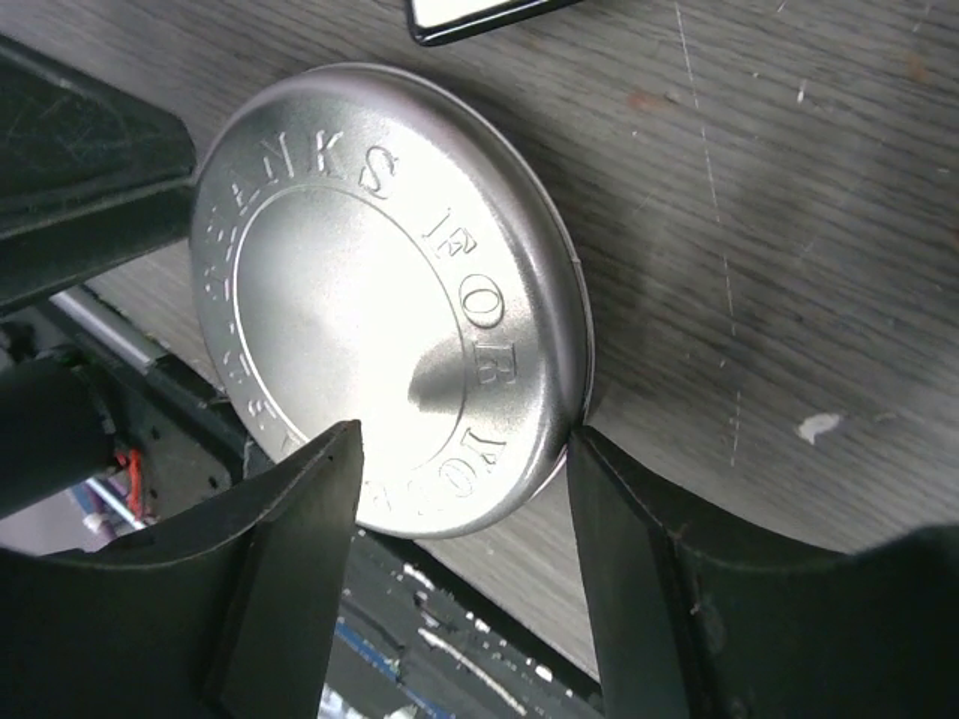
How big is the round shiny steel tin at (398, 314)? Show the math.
Actual size ≈ 12.1 cm
Endpoints: (283, 83), (500, 517)
Size in pixels = √((500 - 283)² + (517 - 83)²) = 485 px
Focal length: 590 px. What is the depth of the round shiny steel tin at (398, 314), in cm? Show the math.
Depth = focal length × actual size / size in pixels = 590 × 12.1 / 485 = 14.7 cm
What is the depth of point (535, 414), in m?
0.14
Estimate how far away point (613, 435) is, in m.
0.16
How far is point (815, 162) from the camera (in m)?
0.12
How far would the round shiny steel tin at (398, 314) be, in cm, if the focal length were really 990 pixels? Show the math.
Depth = focal length × actual size / size in pixels = 990 × 12.1 / 485 = 24.7 cm
